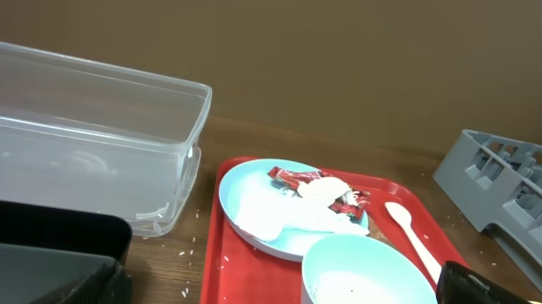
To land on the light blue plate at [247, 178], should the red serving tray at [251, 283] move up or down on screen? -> up
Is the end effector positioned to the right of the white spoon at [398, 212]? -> no
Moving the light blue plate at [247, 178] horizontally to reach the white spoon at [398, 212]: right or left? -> right
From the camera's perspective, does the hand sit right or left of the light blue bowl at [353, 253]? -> left
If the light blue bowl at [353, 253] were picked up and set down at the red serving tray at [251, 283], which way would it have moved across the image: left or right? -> left
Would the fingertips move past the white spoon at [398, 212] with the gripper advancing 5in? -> no
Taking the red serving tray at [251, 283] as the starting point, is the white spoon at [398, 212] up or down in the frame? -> up
